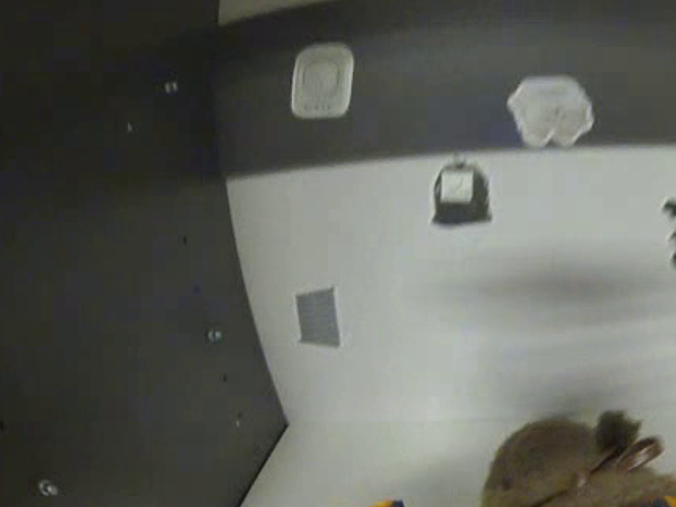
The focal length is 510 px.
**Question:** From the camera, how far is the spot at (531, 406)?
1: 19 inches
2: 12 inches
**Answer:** 2

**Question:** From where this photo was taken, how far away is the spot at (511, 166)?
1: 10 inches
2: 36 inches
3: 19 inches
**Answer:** 1

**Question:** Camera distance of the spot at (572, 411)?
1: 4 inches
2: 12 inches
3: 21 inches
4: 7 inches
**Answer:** 2

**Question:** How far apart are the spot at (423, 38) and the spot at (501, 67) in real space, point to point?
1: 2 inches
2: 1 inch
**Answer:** 1

